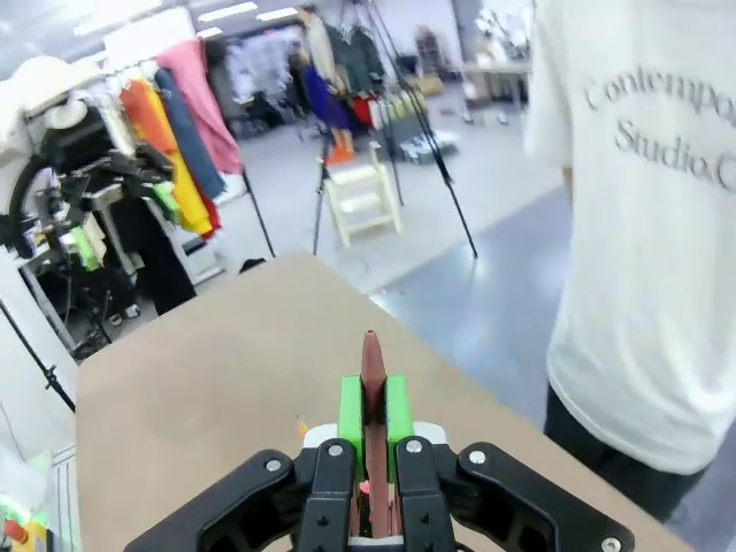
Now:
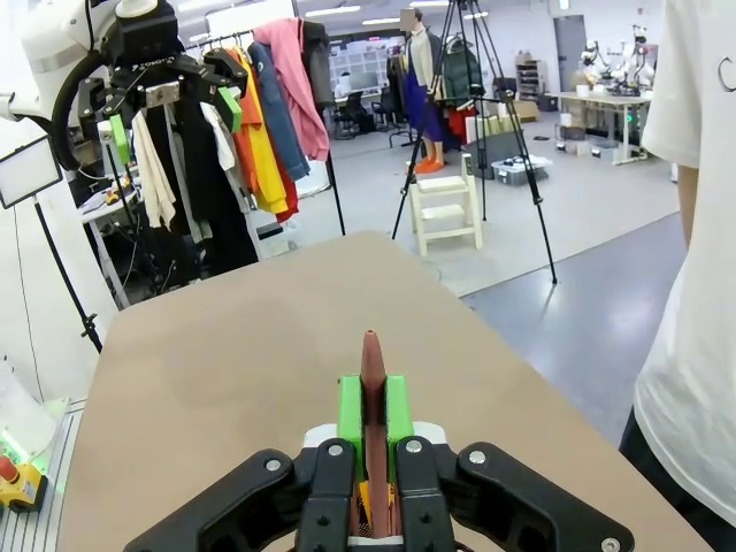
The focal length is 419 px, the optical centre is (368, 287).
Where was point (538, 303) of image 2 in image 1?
[463, 277]
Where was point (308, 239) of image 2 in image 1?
[233, 247]
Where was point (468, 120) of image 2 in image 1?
[373, 107]
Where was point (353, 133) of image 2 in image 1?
[262, 131]
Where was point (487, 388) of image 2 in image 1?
[416, 384]
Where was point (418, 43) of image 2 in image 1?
[315, 36]
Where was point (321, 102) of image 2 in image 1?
[229, 117]
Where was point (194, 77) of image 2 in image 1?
[132, 176]
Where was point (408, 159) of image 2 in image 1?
[320, 155]
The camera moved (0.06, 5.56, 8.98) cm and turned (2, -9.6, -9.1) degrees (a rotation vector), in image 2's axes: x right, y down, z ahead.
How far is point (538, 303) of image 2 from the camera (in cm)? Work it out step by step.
Same point in image 1: (463, 277)
Lens distortion: too large to triangulate
Depth ≈ 211.5 cm
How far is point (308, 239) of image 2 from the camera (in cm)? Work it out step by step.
Same point in image 1: (233, 247)
Lens distortion: small
With the camera's turn undone = (233, 247) rotated by (-2, 9.6, 9.1) degrees = (314, 248)
Disparity in y = 248 − 239 = 9 px, too small to triangulate
Depth ≈ 325.0 cm
